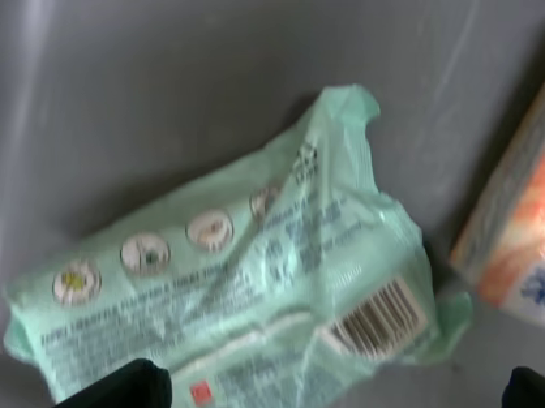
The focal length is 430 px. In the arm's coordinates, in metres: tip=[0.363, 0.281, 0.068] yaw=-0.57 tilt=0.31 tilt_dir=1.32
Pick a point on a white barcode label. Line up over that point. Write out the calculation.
White barcode label: pixel (373, 333)
Spot straight below the gripper: (336, 353)
Offset right in the image ~ 0.009 m
Offset up in the image ~ 0.006 m
Image right, in the arm's axes = (cos(yaw), sin(yaw)) = (cos(-0.57), sin(-0.57)) = (0.842, -0.540)
Image up, in the arm's axes = (-sin(yaw), cos(yaw)) = (0.540, 0.842)
Move = offset right * image right + offset up * image up = 0.009 * (0.842, -0.540) + 0.006 * (0.540, 0.842) = (0.011, 0.000) m
Goal = tip + move = (0.363, 0.281) + (0.011, 0.000) = (0.374, 0.281) m
Length of the move = sqrt(0.011**2 + 0.000**2) = 0.011 m
Lined up before moving (within 0.02 m)? 0.011 < 0.02, so yes
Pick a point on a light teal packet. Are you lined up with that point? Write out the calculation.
Light teal packet: pixel (254, 284)
Spot straight below the gripper: (336, 353)
Offset right in the image ~ -0.022 m
Offset up in the image ~ 0.018 m
Image right, in the arm's axes = (cos(yaw), sin(yaw)) = (cos(-0.57), sin(-0.57)) = (0.842, -0.540)
Image up, in the arm's axes = (-sin(yaw), cos(yaw)) = (0.540, 0.842)
Move = offset right * image right + offset up * image up = -0.022 * (0.842, -0.540) + 0.018 * (0.540, 0.842) = (-0.009, 0.027) m
Goal = tip + move = (0.363, 0.281) + (-0.009, 0.027) = (0.354, 0.308) m
Length of the move = sqrt((-0.009)**2 + 0.027**2) = 0.028 m
Lined up (within 0.02 m)? 0.028 >= 0.02, so no
